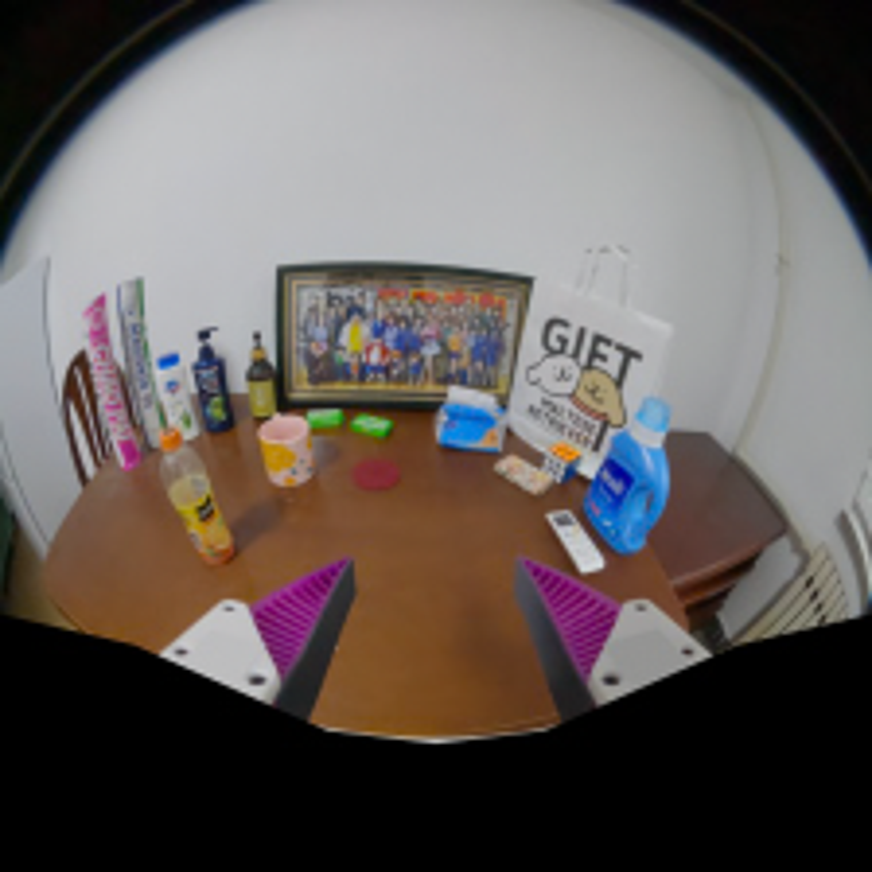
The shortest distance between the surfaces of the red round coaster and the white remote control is 0.272 metres.
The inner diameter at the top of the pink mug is 0.091 metres.
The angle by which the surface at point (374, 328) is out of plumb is 11 degrees.
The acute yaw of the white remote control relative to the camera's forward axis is 15 degrees.
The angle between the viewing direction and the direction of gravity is 59 degrees.
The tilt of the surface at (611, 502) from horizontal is 87 degrees.
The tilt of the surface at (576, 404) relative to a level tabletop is 87 degrees.
